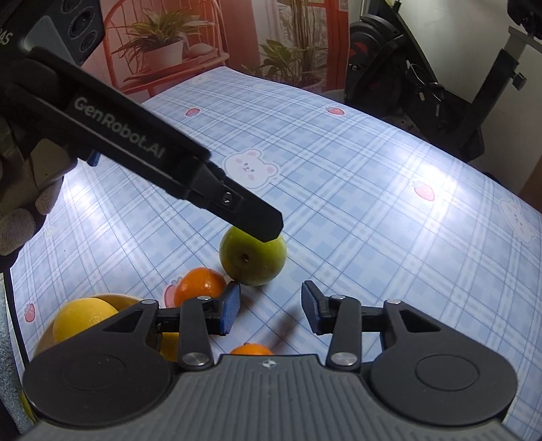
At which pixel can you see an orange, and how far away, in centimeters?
(200, 287), 14.6 centimeters

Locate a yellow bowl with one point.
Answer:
(120, 299)

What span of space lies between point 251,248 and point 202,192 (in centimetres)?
4.9

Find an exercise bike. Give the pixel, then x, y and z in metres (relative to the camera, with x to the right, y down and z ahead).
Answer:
(417, 78), at (0.395, -0.384, 0.505)

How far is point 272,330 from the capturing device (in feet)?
0.514

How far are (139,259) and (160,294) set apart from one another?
43 mm

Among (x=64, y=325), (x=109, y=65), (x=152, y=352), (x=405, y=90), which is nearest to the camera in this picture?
(x=152, y=352)

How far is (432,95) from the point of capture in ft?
1.643

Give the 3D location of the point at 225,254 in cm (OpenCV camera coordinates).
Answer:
(-2.4, 1.7, 14.3)

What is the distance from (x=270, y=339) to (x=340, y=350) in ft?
0.335

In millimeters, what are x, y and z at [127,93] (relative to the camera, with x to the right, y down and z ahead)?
(-469, -439, 679)

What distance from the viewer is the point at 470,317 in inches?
5.35

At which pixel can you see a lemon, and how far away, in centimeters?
(85,319), 11.8 centimeters

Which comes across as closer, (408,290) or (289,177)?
(408,290)

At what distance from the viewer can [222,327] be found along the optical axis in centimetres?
9.0

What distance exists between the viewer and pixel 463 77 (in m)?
0.667

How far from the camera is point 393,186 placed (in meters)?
0.222

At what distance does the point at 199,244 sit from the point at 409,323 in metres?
0.170

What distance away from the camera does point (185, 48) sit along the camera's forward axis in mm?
648

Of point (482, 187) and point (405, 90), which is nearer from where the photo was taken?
point (482, 187)

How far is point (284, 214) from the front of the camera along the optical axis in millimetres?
214
